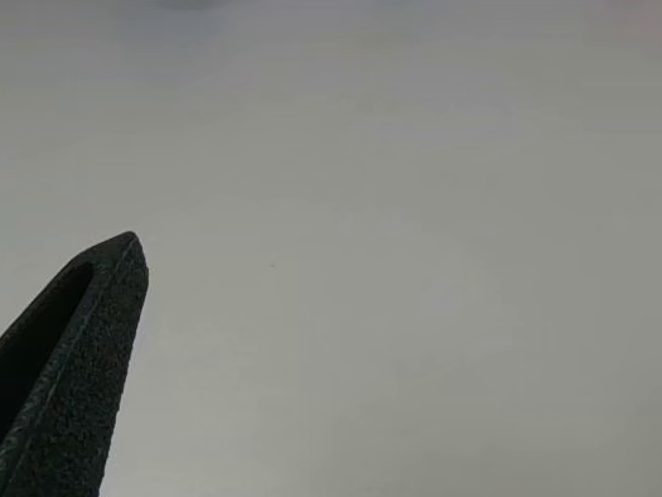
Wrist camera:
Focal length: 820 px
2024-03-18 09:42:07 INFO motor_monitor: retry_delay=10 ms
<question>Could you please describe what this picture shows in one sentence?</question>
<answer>A dark, rough-textured gripper finger reaches in from the lower left over a plain, pale grey surface, with faint blurry patches along the top edge.</answer>
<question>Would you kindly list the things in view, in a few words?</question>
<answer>A dark gripper finger and a pale surface</answer>
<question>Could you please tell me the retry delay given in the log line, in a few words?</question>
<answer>10 ms</answer>
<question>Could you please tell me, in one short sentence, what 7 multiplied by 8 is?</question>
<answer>7 multiplied by 8 is 56.</answer>
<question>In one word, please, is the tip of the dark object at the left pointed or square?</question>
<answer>Pointed</answer>
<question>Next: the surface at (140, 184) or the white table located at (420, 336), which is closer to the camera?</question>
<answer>The white table located at (420, 336)</answer>
